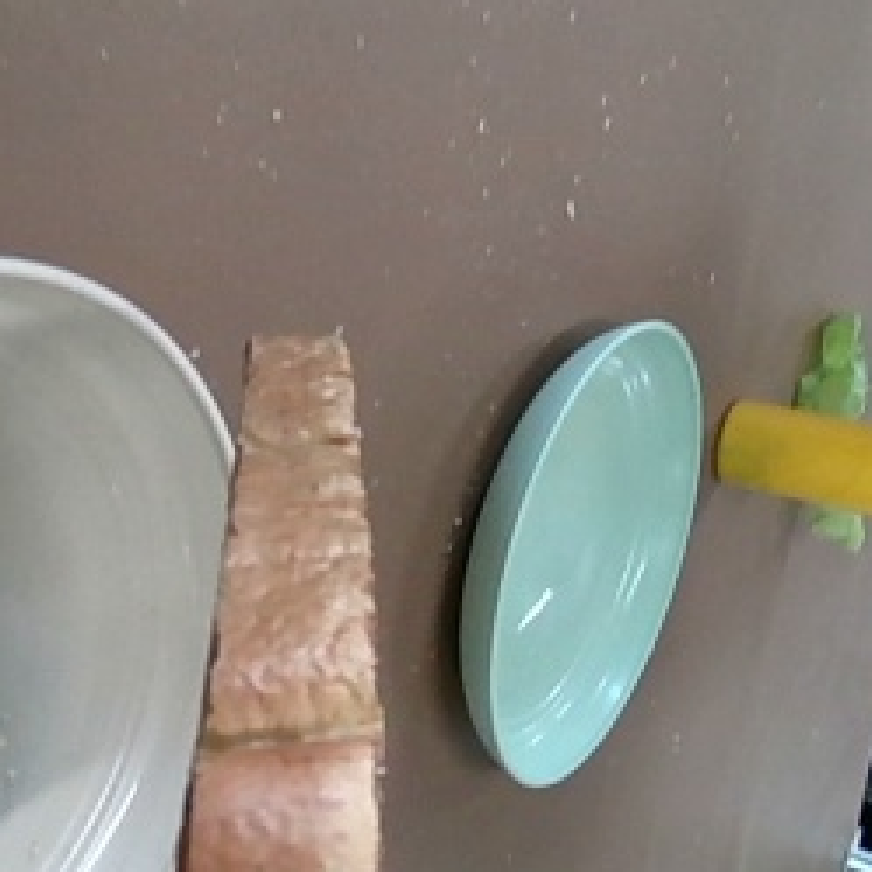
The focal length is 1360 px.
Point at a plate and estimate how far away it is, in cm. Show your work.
Position in the image: (586, 509)
Edges: (511, 772), (646, 322)
Size in pixels = sqrt((646 - 511)^2 + (772 - 322)^2) = 470 px
Real size: about 19.3 cm
Depth = focal length * real size / size in pixels = 1360 * 19.3 / 470 = 55.8 cm
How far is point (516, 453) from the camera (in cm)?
50.7
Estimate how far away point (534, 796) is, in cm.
64.6
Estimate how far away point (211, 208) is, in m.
0.344
